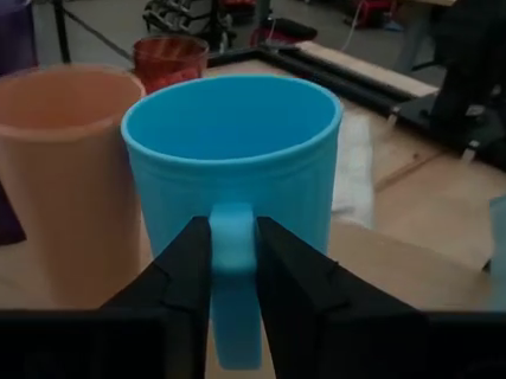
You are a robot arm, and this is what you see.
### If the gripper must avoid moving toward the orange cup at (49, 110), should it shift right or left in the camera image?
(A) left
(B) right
(B)

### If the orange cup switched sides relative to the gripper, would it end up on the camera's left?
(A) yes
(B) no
(B)

